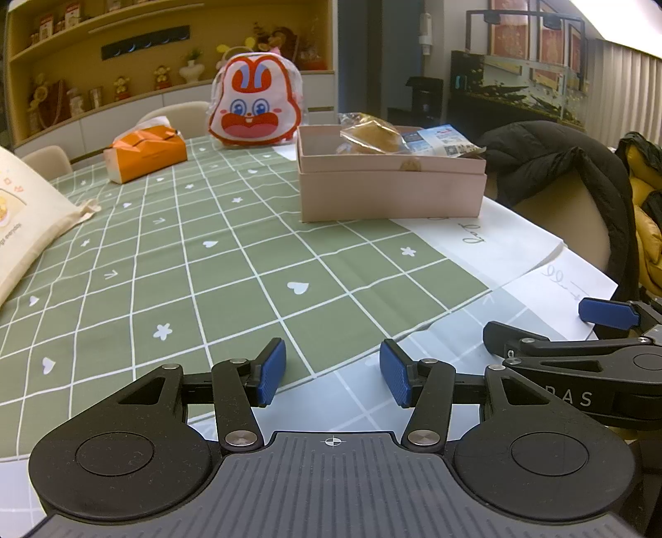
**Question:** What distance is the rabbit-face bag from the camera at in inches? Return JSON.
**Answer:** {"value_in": 21.8}

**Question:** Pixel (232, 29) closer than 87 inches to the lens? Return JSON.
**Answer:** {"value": true}

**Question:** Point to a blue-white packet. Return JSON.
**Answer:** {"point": [443, 141]}

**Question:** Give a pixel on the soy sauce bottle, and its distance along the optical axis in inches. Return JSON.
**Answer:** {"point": null, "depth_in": null}

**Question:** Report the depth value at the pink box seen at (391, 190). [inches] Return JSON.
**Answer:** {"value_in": 11.6}

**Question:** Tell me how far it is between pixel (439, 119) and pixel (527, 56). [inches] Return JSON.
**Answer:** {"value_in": 55.5}

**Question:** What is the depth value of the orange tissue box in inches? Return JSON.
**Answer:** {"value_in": 18.4}

